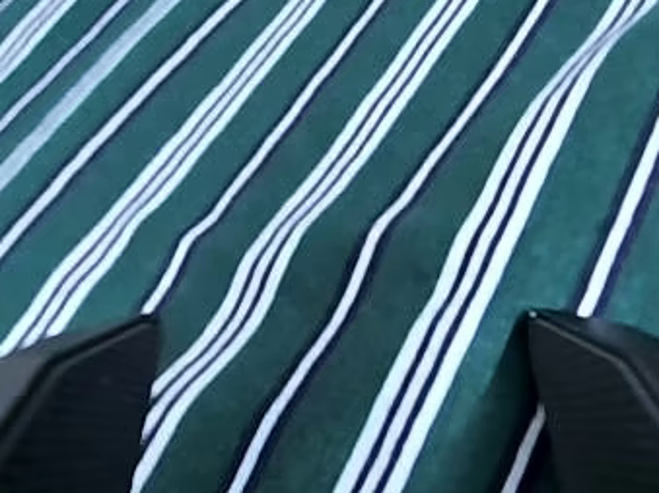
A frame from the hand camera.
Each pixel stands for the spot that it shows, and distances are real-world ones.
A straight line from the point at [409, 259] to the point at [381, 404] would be 2.9 cm long.
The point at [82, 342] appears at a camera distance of 7.3 cm.
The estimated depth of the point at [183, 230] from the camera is 12.8 cm.
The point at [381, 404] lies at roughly 9.7 cm from the camera.
